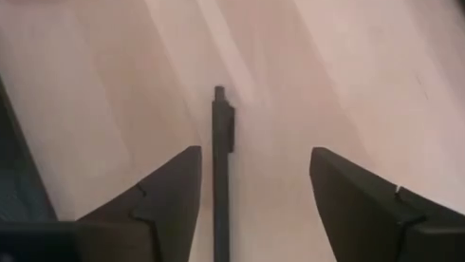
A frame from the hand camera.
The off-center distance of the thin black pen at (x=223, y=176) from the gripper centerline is 1.2cm left.
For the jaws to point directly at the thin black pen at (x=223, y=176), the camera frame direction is down.
